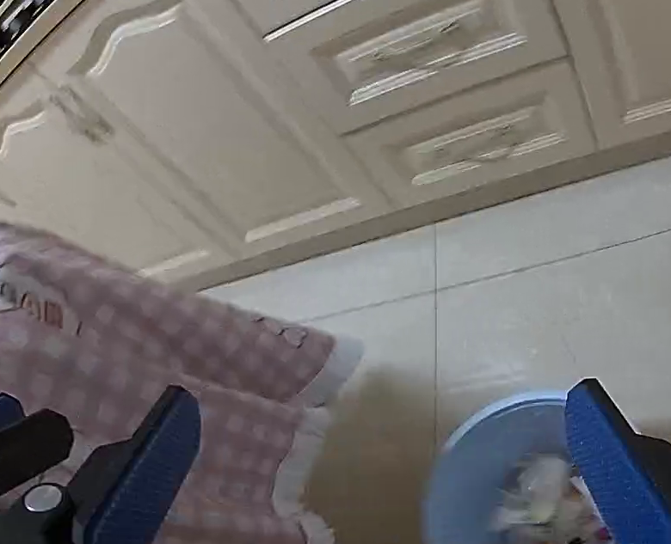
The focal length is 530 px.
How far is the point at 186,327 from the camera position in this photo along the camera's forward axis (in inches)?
16.09

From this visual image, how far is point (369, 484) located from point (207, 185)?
0.637 meters

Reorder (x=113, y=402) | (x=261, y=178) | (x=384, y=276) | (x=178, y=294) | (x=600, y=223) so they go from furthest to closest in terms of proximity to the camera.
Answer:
(x=384, y=276) > (x=261, y=178) > (x=600, y=223) > (x=178, y=294) > (x=113, y=402)

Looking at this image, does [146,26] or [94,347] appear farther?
[146,26]

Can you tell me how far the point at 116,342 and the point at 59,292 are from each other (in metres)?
0.057

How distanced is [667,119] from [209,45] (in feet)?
2.514

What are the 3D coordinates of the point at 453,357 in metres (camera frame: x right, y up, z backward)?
(0.202, -0.150, -0.895)

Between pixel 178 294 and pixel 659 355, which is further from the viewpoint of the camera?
pixel 659 355

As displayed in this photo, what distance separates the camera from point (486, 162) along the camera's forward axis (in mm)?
901

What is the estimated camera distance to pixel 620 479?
0.084 meters

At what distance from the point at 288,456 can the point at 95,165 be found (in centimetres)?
83.5

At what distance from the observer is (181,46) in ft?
2.484

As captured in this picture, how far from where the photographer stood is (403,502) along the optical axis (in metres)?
0.802

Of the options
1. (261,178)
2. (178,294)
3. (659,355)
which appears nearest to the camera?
(178,294)

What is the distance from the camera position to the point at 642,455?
82mm

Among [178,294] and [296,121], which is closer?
[178,294]

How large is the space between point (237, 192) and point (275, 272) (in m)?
0.289

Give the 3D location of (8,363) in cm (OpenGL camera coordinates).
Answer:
(-19.0, -5.5, -26.2)

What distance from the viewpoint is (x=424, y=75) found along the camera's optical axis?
2.494ft

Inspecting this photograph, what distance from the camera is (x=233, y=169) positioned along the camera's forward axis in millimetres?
984

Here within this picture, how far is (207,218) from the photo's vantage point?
111.8 cm

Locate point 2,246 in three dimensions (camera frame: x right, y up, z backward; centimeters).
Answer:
(-25.3, 1.6, -34.4)

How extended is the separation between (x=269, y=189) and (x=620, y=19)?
2.287 ft
